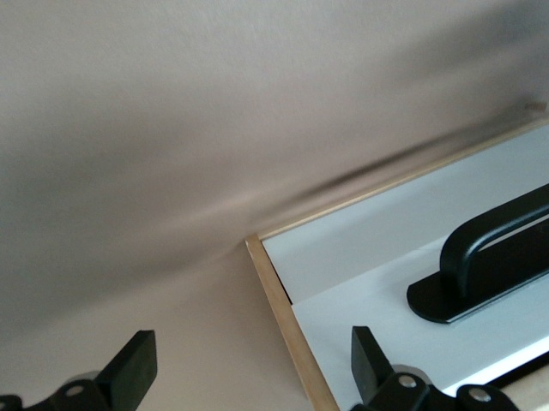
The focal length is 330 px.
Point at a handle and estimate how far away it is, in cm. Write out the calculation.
Pixel: (527, 209)
Opposite edges: (442, 282), (531, 191)
Apparent size = √((531 - 442)² + (282 - 191)²) = 127 px
Physical size ≈ 7.1 cm
Depth = focal length · physical size / apparent size = 330 · 7.1 / 127 = 18.4 cm
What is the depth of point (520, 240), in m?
0.20
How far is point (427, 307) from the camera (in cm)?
18.5
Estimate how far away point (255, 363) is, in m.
0.36
